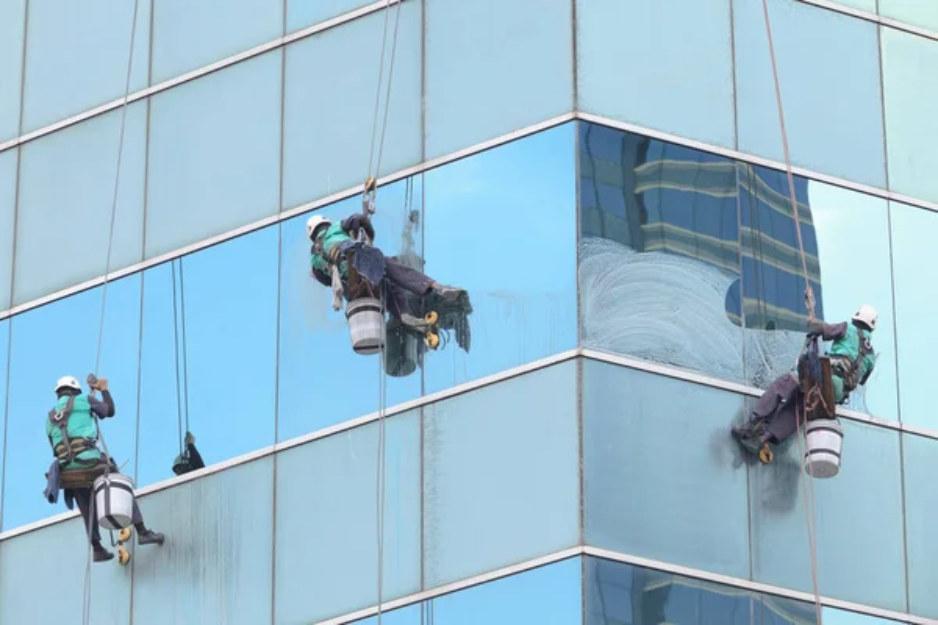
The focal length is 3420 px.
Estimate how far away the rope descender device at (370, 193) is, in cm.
3300.0
